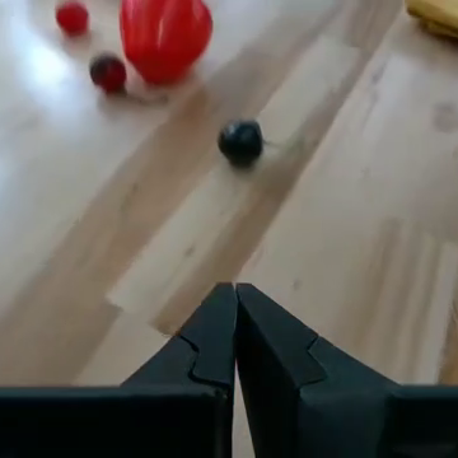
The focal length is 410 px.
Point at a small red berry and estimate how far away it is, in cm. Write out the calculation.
Location: (69, 24)
Opposite edges: (56, 19), (88, 19)
Apparent size = 88 - 56 = 32 px
Actual size ≈ 2.3 cm
Depth = focal length · actual size / apparent size = 410 · 2.3 / 32 = 29.5 cm
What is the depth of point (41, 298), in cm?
17.2
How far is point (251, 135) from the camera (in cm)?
21.6
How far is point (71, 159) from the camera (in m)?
0.225
